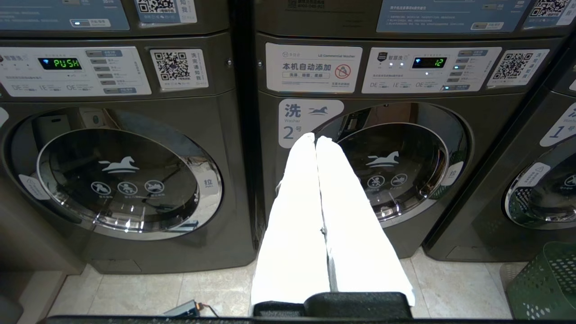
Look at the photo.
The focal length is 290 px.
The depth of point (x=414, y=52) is 588 millimetres.
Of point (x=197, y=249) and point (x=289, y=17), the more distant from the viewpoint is point (x=197, y=249).
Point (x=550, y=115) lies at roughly 736 millimetres from the camera.
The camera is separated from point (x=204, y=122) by 703 millimetres.
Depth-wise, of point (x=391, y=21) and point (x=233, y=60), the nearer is point (x=391, y=21).
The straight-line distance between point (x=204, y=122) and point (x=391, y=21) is 451 millimetres.
